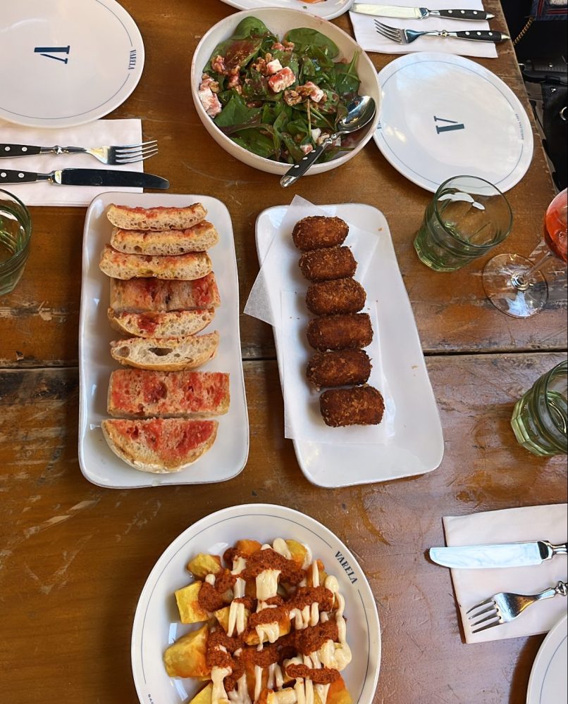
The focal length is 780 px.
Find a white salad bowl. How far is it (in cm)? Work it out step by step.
Pixel: (280, 29)
Edge pixels: (195, 51), (378, 109)
Size in the image = sqrt((378 - 195)**2 + (109 - 51)**2) = 192 px
Actual size ~ 24.9 cm
Distance from the camera = focal length * actual size / size in the image = 780 * 24.9 / 192 = 101.2 cm
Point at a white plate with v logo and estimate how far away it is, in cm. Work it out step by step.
Pixel: (452, 122)
Edge pixels: (381, 89), (531, 160)
Size in the image = sqrt((531 - 381)**2 + (160 - 89)**2) = 166 px
Actual size ~ 23.2 cm
Distance from the camera = focal length * actual size / size in the image = 780 * 23.2 / 166 = 109.0 cm
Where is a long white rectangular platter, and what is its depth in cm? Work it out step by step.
Pixel: (104, 364)
Edge pixels: (149, 193), (163, 482)
Size in the image = sqrt((163 - 149)**2 + (482 - 193)**2) = 289 px
Actual size ~ 32.1 cm
Distance from the camera = focal length * actual size / size in the image = 780 * 32.1 / 289 = 86.6 cm
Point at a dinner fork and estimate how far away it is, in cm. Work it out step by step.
Pixel: (437, 32)
Edge pixels: (378, 31), (509, 36)
Size in the image = sqrt((509 - 378)**2 + (36 - 31)**2) = 131 px
Actual size ~ 19.0 cm
Distance from the camera = focal length * actual size / size in the image = 780 * 19.0 / 131 = 113.1 cm
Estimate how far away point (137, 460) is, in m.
0.806
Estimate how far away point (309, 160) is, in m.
0.976
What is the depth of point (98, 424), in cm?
83.1
